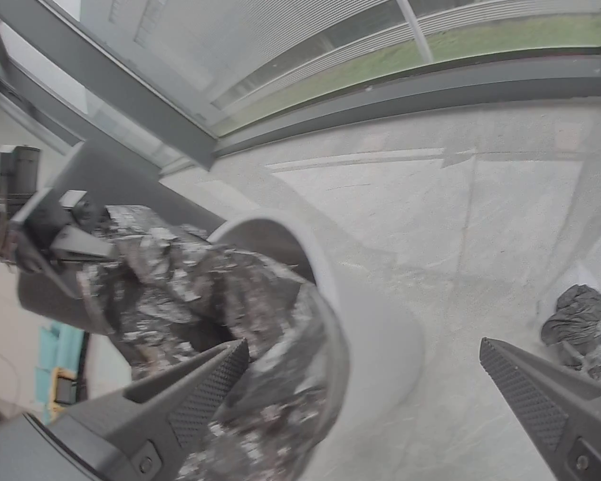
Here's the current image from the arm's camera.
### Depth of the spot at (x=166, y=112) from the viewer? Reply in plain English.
Approximately 100.5 centimeters.

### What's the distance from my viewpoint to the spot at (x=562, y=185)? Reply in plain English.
I'd estimate 21.1 centimeters.

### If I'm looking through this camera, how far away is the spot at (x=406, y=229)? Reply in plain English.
37.2 centimeters, roughly.

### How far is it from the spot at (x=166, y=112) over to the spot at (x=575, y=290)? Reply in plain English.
Roughly 137.9 centimeters in a straight line.

